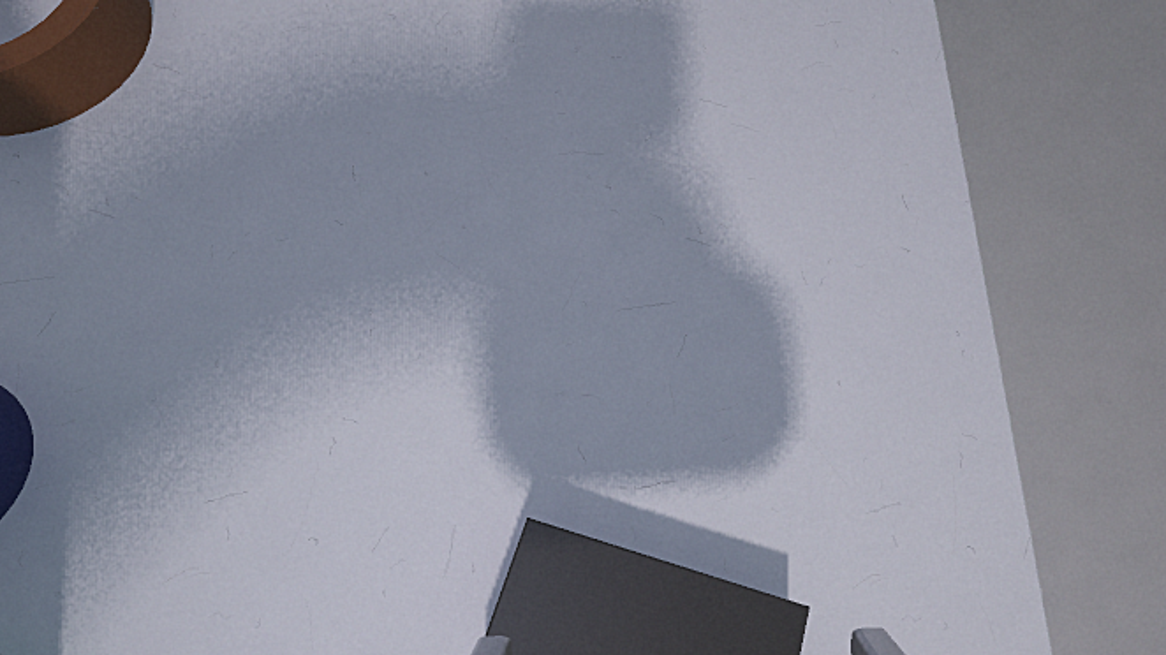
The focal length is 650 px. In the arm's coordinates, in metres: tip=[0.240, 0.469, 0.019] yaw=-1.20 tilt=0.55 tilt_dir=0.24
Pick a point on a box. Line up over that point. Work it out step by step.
Box: pixel (650, 640)
Where the gripper would land: (654, 640)
Error right in the picture ~ -0.001 m
Error up in the picture ~ 0.000 m
Picture right, in the arm's axes = (cos(yaw), sin(yaw)) = (cos(-1.20), sin(-1.20)) = (0.362, -0.932)
Picture up, in the arm's axes = (-sin(yaw), cos(yaw)) = (0.932, 0.362)
Move = error right * picture right + error up * picture up = -0.001 * (0.362, -0.932) + 0.000 * (0.932, 0.362) = (0.000, 0.001) m
Target = tip + move = (0.240, 0.469) + (0.000, 0.001) = (0.240, 0.470) m
Distance to move = sqrt(0.000**2 + 0.001**2) = 0.001 m
Lined up to begin with (within 0.02 m)? 0.001 < 0.02, so yes
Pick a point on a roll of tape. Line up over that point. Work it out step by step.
Roll of tape: pixel (20, 69)
Where the gripper would land: (654, 640)
Error right in the picture ~ -0.208 m
Error up in the picture ~ 0.187 m
Picture right, in the arm's axes = (cos(yaw), sin(yaw)) = (cos(-1.20), sin(-1.20)) = (0.362, -0.932)
Picture up, in the arm's axes = (-sin(yaw), cos(yaw)) = (0.932, 0.362)
Move = error right * picture right + error up * picture up = -0.208 * (0.362, -0.932) + 0.187 * (0.932, 0.362) = (0.099, 0.262) m
Target = tip + move = (0.240, 0.469) + (0.099, 0.262) = (0.339, 0.731) m
Distance to move = sqrt(0.099**2 + 0.262**2) = 0.280 m
Lined up to begin with (within 0.02 m)? 0.280 >= 0.02, so no
